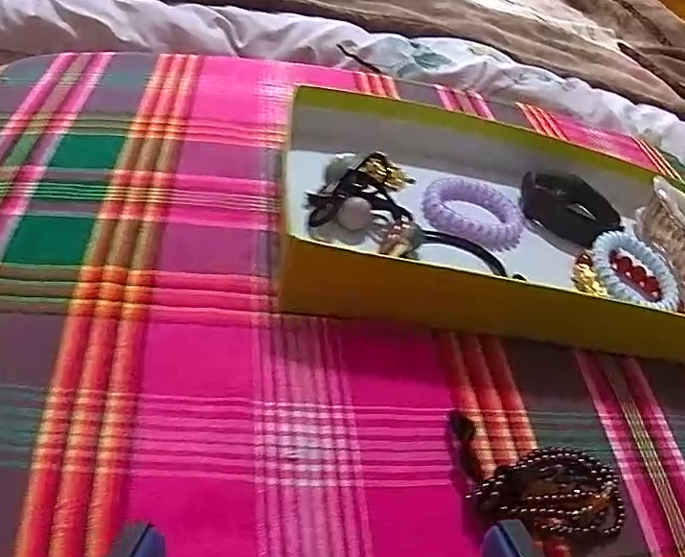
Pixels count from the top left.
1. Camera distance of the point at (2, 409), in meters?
approx. 0.163m
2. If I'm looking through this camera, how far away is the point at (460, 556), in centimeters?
approx. 16.1cm
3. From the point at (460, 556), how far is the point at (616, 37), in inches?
approx. 59.1in
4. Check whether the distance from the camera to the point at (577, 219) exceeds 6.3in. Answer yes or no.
yes
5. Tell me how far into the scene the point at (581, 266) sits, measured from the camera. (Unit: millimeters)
approx. 282mm
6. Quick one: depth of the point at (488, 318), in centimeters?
approx. 23.0cm
